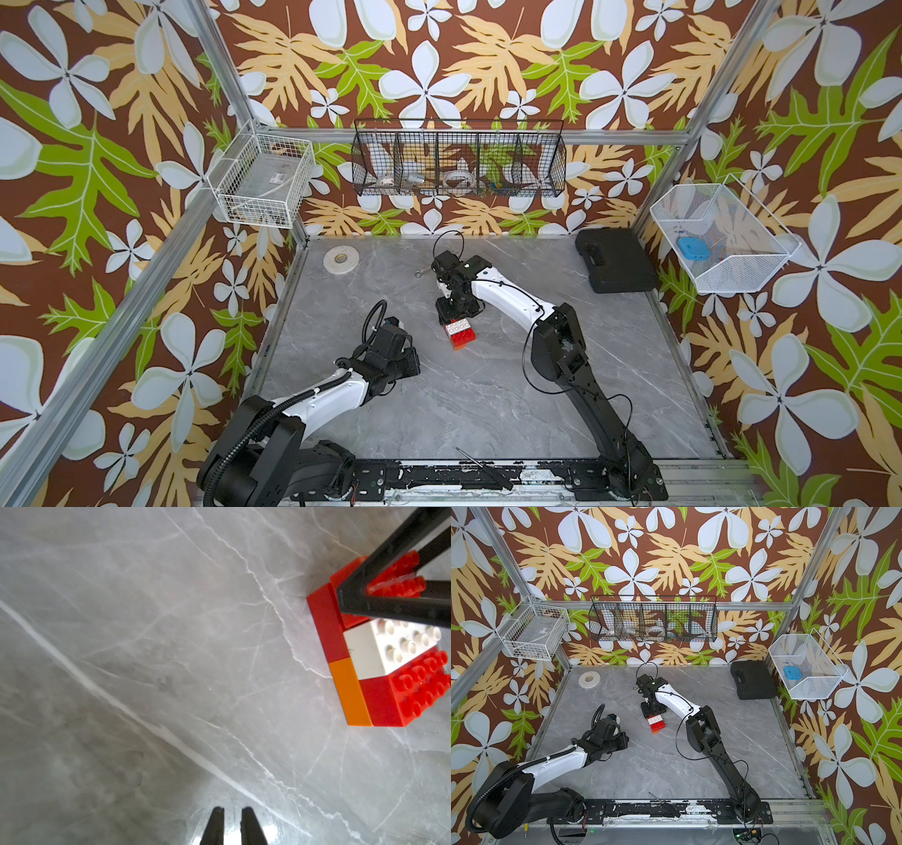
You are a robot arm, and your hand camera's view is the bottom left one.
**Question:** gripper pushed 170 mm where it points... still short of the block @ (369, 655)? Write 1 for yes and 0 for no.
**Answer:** 0

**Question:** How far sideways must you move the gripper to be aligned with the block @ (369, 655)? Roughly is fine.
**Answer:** 0.09 m to the right

